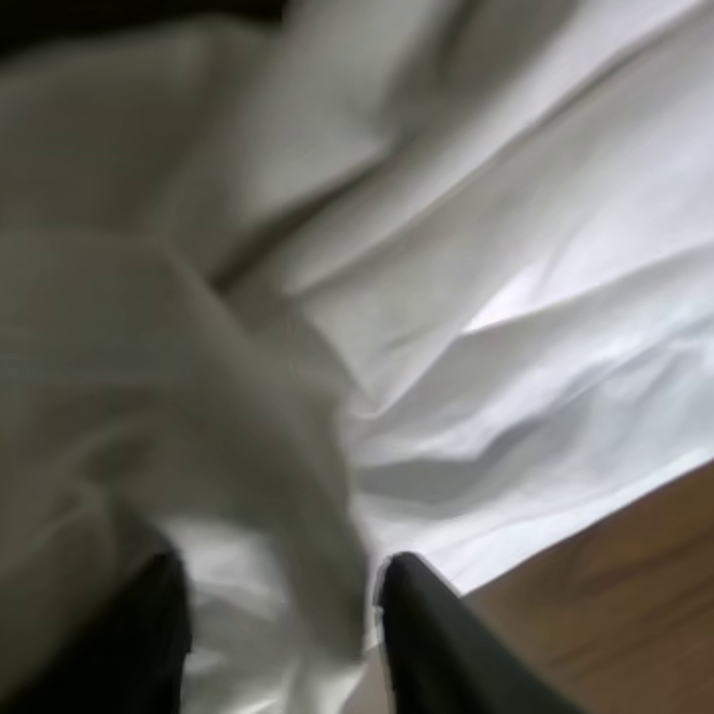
| distance, fingertips to the white garment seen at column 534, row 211 | 75 millimeters |
